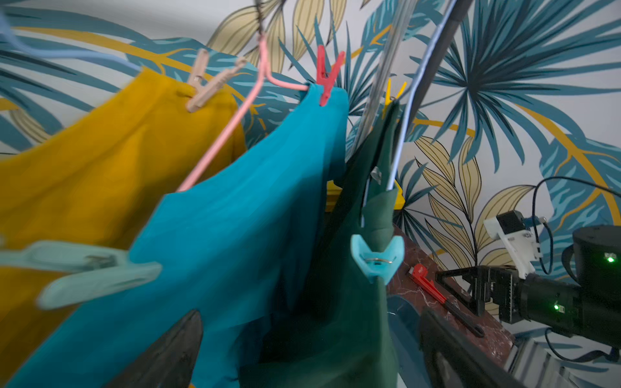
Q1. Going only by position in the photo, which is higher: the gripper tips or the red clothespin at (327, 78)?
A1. the red clothespin at (327, 78)

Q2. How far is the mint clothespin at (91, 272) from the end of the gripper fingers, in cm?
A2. 11.2 centimeters

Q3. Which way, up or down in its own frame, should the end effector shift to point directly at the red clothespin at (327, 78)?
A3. up

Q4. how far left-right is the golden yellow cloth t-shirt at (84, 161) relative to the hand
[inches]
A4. left 5.6 inches

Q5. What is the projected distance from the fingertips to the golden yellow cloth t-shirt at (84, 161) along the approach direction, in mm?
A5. 69 millimeters

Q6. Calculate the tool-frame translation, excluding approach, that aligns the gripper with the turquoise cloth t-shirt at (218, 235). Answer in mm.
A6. left 74 millimeters, down 21 millimeters

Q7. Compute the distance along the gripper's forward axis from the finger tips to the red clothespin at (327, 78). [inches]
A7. 8.1 inches

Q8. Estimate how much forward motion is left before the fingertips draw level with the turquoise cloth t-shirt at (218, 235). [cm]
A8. 8.1 centimeters

